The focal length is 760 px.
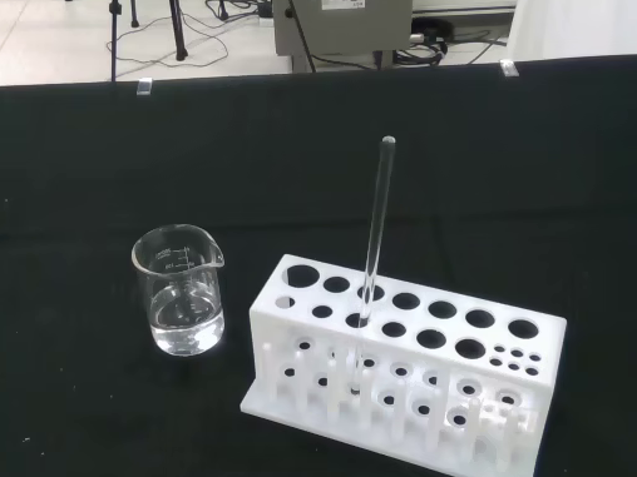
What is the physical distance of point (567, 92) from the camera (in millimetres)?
1016

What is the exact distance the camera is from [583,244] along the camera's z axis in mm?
774

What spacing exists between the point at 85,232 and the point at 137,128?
0.695 ft

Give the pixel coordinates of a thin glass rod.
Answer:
(376, 234)

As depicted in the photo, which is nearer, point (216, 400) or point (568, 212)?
point (216, 400)

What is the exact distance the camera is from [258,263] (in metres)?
0.762

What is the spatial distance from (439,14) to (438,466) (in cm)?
248.2

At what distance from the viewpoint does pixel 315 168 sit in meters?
0.892

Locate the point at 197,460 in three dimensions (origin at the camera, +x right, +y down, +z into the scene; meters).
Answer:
(-0.093, 0.171, 0.586)

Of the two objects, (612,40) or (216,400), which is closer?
(216,400)

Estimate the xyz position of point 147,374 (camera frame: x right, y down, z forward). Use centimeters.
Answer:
(-14.6, 11.7, 65.3)

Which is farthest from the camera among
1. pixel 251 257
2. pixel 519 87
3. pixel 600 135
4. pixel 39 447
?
pixel 519 87

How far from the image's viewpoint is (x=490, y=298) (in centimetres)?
71.5

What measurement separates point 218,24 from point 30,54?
70.9 cm

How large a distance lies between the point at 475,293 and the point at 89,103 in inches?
23.31

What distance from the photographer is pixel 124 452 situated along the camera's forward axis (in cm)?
59.2

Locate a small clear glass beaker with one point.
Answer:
(182,289)

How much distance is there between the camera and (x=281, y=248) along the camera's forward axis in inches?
30.73

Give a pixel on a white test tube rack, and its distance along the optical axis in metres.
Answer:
(403, 369), 0.571 metres

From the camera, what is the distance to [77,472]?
0.579 metres
